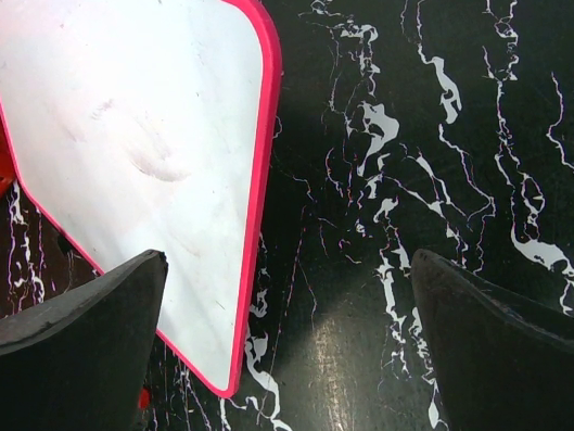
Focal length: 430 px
what depth is the board at (128,126) at
(in centimetres) 25.4 cm, roughly.
What distance is the point at (192,86) from the camera at (centimetres)? Estimated at 19.7 cm.
Let me know how far beyond the point at (193,179) the point at (362,37) sits along the viewing direction. (in centimetres) 10.5 cm more distance.
From this vantage point, how far off is the point at (23,36) (centimetres)? 30.9 cm from the camera.
